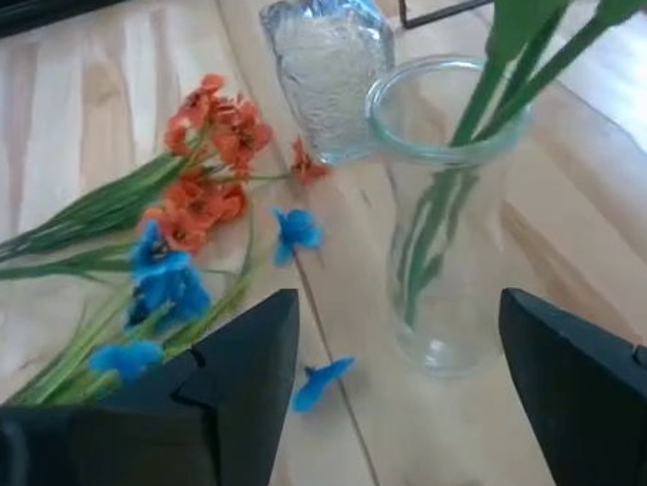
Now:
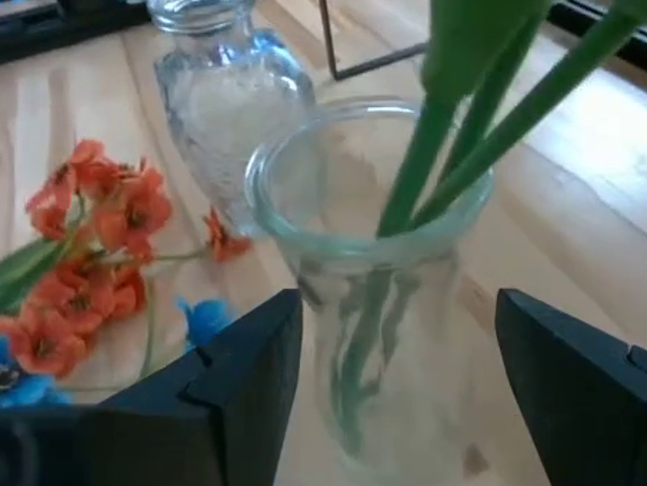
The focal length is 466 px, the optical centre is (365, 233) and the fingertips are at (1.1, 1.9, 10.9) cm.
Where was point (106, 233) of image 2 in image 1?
[224, 149]
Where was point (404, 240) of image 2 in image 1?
[468, 149]
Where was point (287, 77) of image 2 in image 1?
[373, 29]
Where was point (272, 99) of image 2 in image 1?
[358, 46]
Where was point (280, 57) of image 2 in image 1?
[366, 11]
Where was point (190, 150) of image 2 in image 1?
[291, 87]
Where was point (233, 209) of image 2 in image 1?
[318, 139]
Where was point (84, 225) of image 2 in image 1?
[203, 144]
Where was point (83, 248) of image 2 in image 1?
[199, 164]
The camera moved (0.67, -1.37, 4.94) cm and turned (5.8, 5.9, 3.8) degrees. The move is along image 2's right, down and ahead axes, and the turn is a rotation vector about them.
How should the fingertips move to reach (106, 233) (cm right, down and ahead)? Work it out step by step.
In image 1: (224, 149)
Lens distortion: small
With the camera's turn undone = (224, 149) rotated by (-5.8, -5.9, -3.8) degrees = (168, 206)
Shift in x = 168 - 106 = 62 px
Pixels from centre = 168 - 365 = -197 px
Depth = (focal length * move right - pixels from centre * move ahead) / shift = (466 * 0.67 - (-197) * 4.94) / 62 = (312.22 - (-973.18)) / 62 = 1285.4 / 62 = 20.7 cm
Right of the camera = (x - centre x) * depth / focal length = (106 - 365) * 20.7 / 466 = -11.5 cm
Down from the camera = (y - centre y) * depth / focal length = (233 - 233) * 20.7 / 466 = 0.0 cm
Offset = (right, down, depth) - fingertips = (-11.5, 0.0, 20.7) - (1.1, 1.9, 10.9) = (-12.6, -1.9, 9.8) cm
Is that point where the fingertips would close? no
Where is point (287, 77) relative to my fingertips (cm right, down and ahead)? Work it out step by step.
In image 1: (373, 29)
Lens distortion: small
With the camera's turn undone = (373, 29) rotated by (-5.8, -5.9, -3.8) degrees = (314, 84)
Shift in x = 314 - 287 = 27 px
Pixels from centre = 314 - 365 = -51 px
Depth = (focal length * move right - pixels from centre * move ahead) / shift = (466 * 0.67 - (-51) * 4.94) / 27 = (312.22 - (-251.94)) / 27 = 564.16 / 27 = 20.9 cm
Right of the camera = (x - centre x) * depth / focal length = (287 - 365) * 20.9 / 466 = -3.5 cm
Down from the camera = (y - centre y) * depth / focal length = (77 - 233) * 20.9 / 466 = -7.0 cm
Offset = (right, down, depth) - fingertips = (-3.5, -7.0, 20.9) - (1.1, 1.9, 10.9) = (-4.6, -8.9, 10.0) cm
Is that point where the fingertips would close? no
